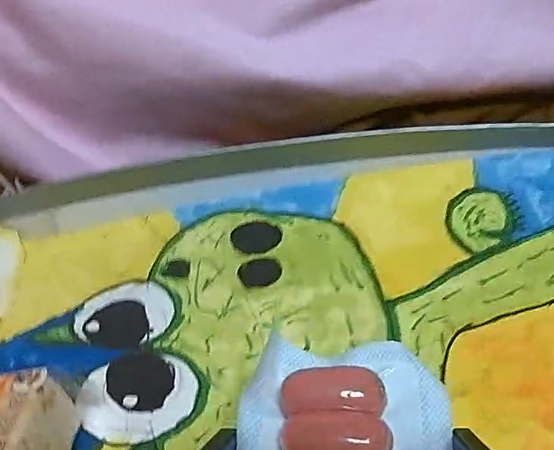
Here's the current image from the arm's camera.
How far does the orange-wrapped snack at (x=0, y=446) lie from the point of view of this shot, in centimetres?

It's 15.9 cm away.

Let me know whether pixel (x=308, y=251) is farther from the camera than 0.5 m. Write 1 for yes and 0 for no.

0

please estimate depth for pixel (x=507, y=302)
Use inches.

Maybe 8.6 in.

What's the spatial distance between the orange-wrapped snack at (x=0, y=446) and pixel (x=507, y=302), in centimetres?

Around 20.2 cm, point to point.

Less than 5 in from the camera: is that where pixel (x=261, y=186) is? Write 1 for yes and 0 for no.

0

